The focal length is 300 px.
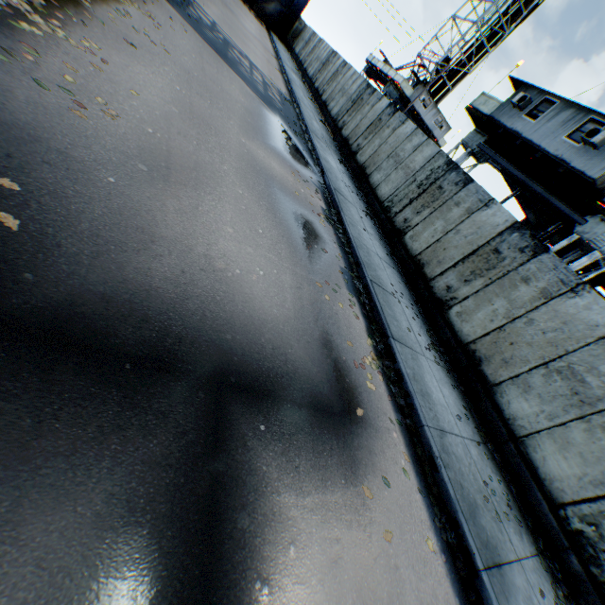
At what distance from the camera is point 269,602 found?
87.5 inches

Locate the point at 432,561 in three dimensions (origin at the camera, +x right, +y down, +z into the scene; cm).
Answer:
(157, 313, 365)

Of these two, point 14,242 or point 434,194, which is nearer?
point 14,242

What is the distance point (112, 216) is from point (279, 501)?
3355mm

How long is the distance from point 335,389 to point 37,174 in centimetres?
415

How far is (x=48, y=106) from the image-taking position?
3578mm

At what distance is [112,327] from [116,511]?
1372mm

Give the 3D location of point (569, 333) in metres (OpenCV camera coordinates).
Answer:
(5.79, 0.67, 6.56)

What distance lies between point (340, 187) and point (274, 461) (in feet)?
35.5

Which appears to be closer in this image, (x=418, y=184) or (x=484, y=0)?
(x=418, y=184)

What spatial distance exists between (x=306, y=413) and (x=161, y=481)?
179 cm

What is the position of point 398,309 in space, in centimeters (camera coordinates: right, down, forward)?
(249, 18, 785)

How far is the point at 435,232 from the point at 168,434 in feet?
33.7

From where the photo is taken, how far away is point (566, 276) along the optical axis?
276 inches

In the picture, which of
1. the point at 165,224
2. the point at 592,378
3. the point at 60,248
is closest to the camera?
the point at 60,248

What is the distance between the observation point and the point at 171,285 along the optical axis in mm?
3303

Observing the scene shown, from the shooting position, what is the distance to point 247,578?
2213 mm

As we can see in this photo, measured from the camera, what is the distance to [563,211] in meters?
12.1

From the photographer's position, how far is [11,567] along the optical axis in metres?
1.53

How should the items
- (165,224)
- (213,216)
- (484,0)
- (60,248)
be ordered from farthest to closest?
(484,0)
(213,216)
(165,224)
(60,248)

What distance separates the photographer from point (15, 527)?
1607 mm

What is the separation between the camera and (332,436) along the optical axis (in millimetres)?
3697
